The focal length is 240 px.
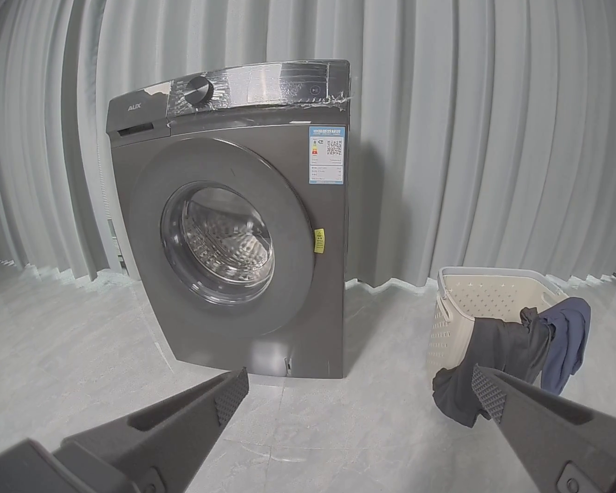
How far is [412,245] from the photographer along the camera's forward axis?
3.585 ft

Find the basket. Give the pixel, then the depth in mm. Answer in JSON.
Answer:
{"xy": [490, 300], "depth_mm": 634}

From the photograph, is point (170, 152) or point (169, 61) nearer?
point (170, 152)

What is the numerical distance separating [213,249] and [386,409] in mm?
663

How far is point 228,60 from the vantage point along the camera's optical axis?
0.860 meters

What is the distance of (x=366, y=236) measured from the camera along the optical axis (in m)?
1.101

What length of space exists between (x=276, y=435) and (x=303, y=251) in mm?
507

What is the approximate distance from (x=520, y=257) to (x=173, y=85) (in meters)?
1.579

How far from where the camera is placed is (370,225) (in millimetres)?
1068

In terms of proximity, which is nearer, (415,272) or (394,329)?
(394,329)

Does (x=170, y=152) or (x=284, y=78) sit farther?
(x=170, y=152)

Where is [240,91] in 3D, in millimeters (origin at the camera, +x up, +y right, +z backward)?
(294, -139, -419)

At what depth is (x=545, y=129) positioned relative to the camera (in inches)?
28.57

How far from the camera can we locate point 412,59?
0.789 m

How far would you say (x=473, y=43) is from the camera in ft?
2.212

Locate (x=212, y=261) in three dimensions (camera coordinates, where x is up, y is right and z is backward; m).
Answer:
(-0.040, -0.269, -0.671)

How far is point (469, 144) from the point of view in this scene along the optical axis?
85.3cm

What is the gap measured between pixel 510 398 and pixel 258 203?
472 millimetres
